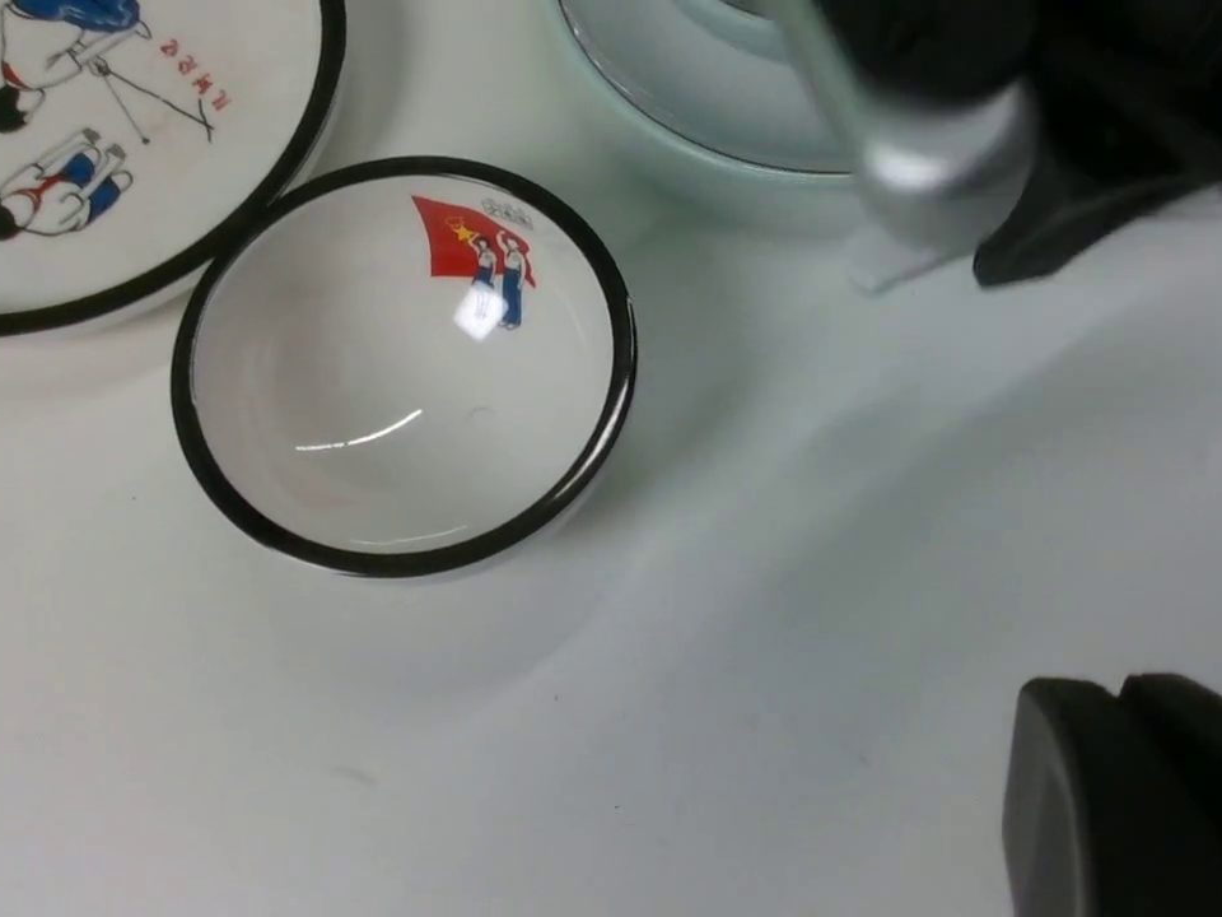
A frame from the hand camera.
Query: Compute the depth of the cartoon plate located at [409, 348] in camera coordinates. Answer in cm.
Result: 32.9
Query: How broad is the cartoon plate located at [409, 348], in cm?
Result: 11.5
